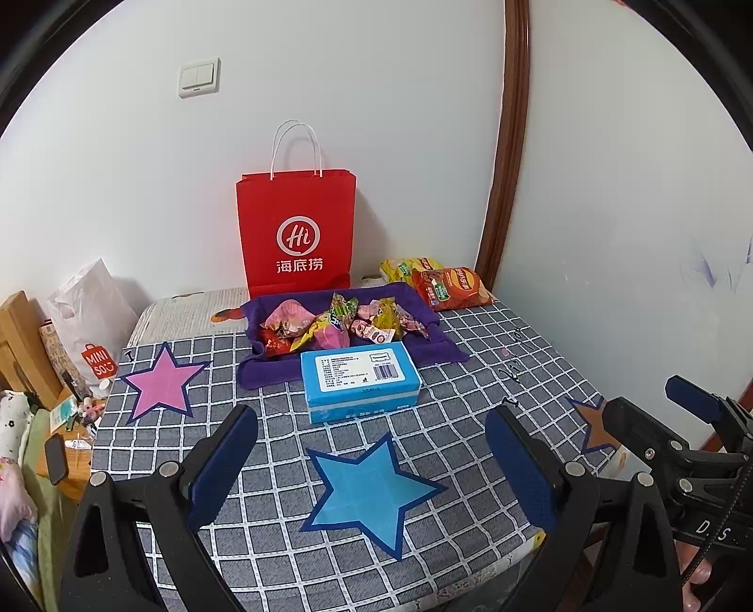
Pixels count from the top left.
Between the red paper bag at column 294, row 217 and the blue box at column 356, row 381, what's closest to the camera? blue box
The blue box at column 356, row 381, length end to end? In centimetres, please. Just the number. 15.5
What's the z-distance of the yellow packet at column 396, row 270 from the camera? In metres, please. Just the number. 0.689
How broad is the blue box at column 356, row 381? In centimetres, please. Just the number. 9.9
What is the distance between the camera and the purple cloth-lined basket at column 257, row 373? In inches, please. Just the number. 16.1
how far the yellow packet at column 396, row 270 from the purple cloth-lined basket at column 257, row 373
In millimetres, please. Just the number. 416
